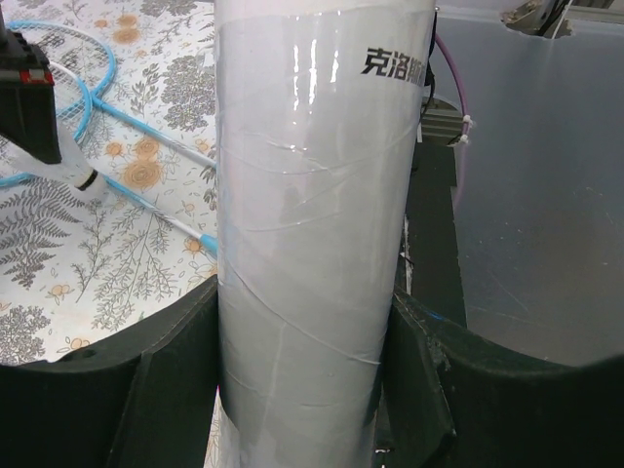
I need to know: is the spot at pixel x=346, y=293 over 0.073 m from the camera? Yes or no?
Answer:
Yes.
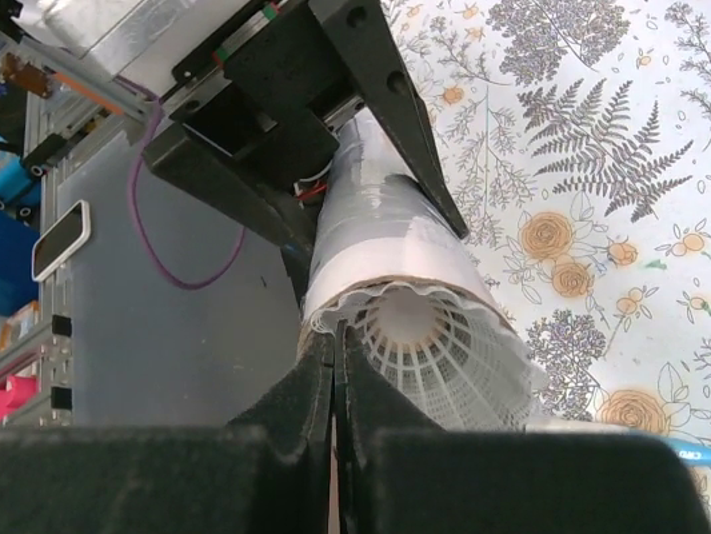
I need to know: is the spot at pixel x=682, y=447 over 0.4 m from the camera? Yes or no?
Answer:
No.
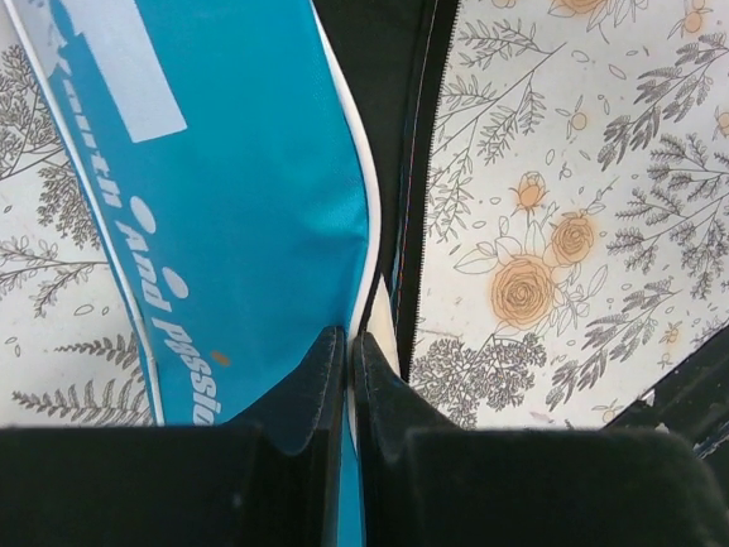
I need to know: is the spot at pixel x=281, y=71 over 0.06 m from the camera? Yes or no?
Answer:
Yes.
